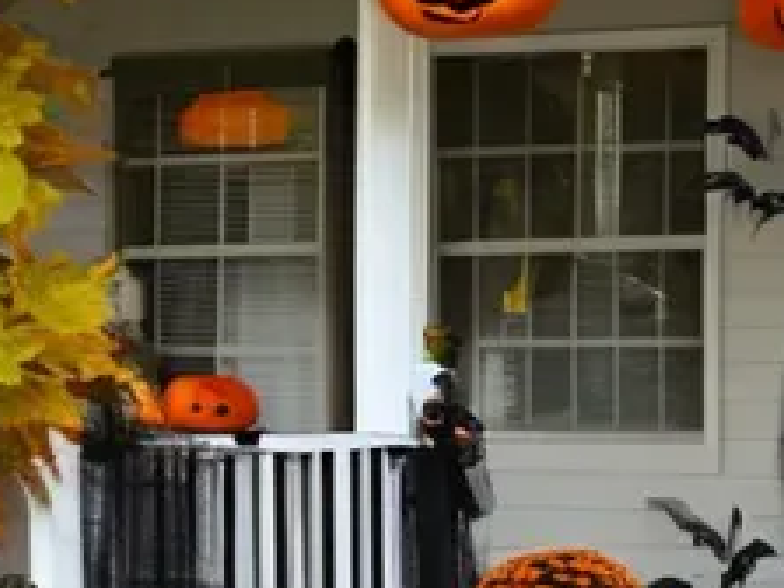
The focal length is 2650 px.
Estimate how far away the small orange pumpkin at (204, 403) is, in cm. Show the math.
Opposite edges: (159, 403), (259, 404)
True span ≈ 32.7 cm
Span in the image = sqrt((259 - 159)^2 + (404 - 403)^2) = 100 px
Depth = focal length * true span / span in the image = 2650 * 32.7 / 100 = 866.6 cm
